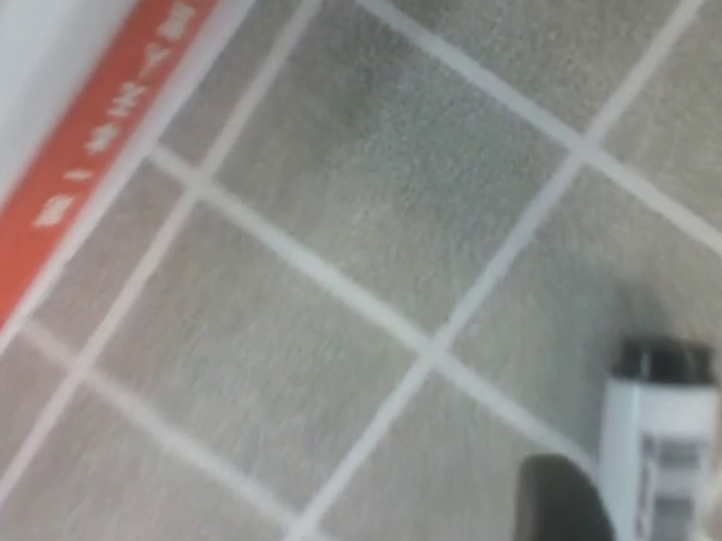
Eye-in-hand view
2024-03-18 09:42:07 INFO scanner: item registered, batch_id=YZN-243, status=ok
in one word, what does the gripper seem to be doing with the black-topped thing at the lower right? grasping
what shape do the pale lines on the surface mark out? they mark out squarish tiles, seen at a slant.
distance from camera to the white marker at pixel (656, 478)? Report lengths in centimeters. Close to 16.1 cm.
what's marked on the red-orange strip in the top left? it has a row of blurry white characters running along it.
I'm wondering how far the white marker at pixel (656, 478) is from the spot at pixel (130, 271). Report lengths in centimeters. I'd say 9.4 cm.
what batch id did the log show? it's YZN-243
